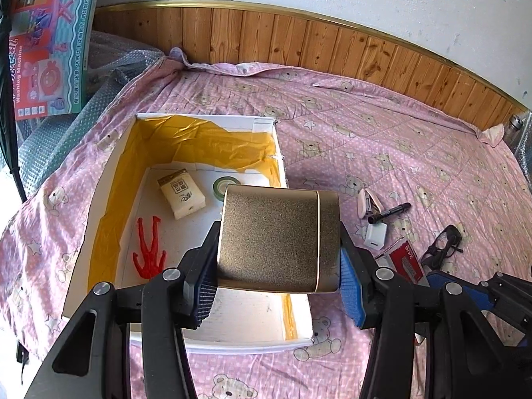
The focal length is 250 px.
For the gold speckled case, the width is 5.0 cm.
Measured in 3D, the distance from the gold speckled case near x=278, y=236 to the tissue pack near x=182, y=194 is 30.1 cm.
